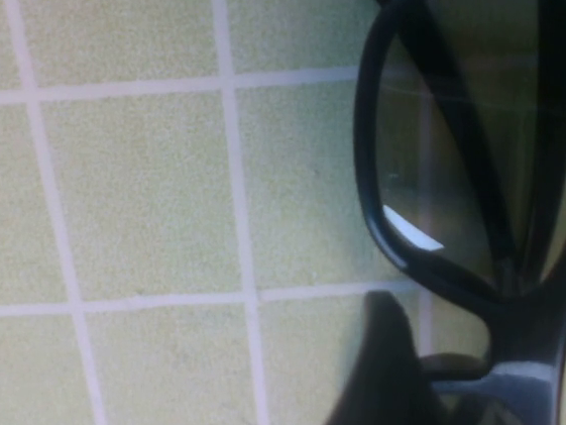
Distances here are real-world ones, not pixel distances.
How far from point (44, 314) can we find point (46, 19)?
7.3 centimetres

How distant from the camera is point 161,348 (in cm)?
16.2

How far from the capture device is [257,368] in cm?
16.2

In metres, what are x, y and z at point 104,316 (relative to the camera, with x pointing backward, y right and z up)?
(-0.160, -0.046, -0.027)

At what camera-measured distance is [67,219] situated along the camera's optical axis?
15.2 centimetres

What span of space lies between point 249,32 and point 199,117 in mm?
22

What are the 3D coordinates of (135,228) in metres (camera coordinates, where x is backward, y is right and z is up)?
(-0.152, -0.036, -0.004)

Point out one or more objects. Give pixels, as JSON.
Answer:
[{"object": "glasses", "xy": [457, 154]}]

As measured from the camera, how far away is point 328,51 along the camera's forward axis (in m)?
0.138

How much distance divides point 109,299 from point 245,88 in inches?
2.54

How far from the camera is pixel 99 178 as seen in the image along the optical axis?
149 millimetres

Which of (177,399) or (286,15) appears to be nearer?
(286,15)

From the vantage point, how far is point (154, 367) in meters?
0.164

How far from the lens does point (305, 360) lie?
160 millimetres

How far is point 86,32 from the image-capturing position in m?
0.139
